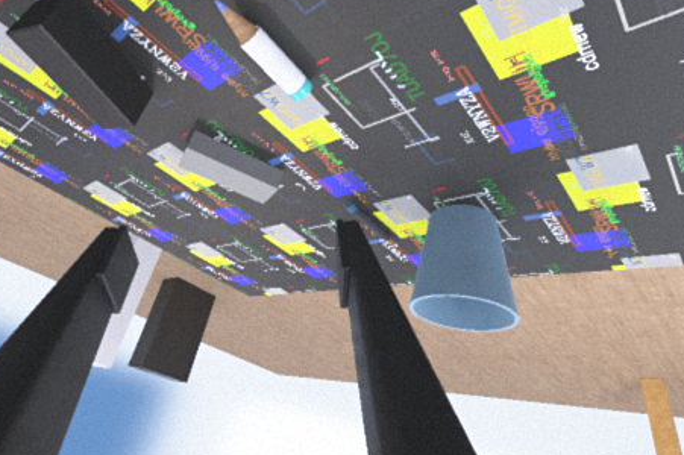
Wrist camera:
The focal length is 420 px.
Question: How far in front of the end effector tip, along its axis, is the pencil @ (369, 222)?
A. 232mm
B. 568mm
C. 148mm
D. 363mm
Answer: A.

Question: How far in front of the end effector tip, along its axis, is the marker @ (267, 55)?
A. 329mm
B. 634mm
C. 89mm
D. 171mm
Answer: D.

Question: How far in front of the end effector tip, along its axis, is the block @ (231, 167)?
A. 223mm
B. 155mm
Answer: A.

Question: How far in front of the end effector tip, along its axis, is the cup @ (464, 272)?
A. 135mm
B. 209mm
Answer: A.

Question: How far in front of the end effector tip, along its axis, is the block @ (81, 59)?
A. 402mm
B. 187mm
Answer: B.

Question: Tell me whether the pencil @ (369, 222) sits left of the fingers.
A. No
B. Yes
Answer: A.

